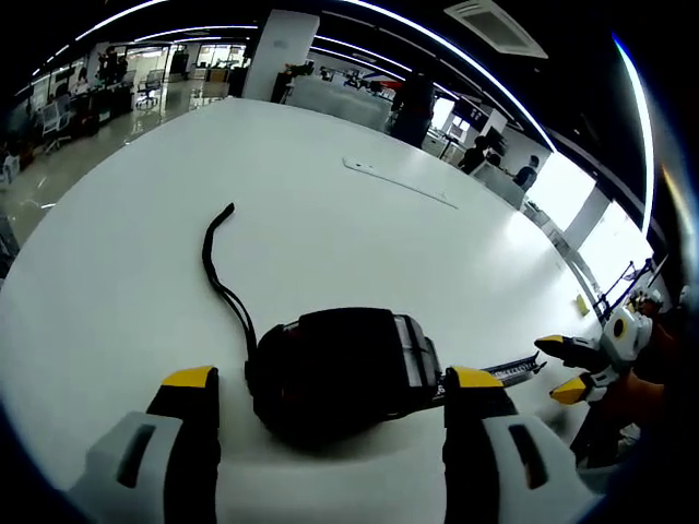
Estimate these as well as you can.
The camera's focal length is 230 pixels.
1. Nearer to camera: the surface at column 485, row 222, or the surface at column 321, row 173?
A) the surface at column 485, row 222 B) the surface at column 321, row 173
B
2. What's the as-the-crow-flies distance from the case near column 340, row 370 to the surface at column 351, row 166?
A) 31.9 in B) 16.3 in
B
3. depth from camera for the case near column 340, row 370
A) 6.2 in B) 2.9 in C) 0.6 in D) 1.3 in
B
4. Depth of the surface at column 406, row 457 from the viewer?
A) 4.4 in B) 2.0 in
A
